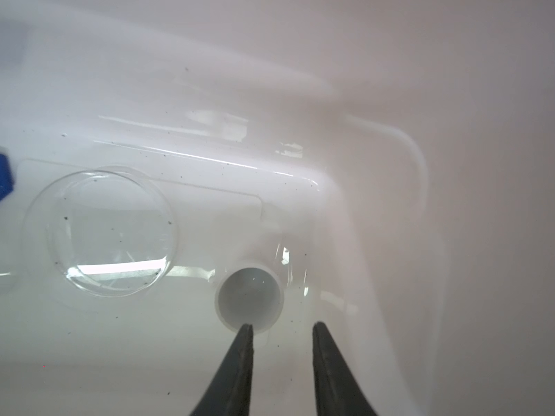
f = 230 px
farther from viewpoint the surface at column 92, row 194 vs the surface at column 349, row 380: surface at column 92, row 194
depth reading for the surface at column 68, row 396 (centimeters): 18
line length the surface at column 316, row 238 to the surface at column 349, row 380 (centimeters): 14
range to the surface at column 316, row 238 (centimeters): 20
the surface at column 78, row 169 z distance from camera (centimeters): 17
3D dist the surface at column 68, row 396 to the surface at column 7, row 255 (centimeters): 11
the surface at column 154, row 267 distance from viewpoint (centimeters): 18
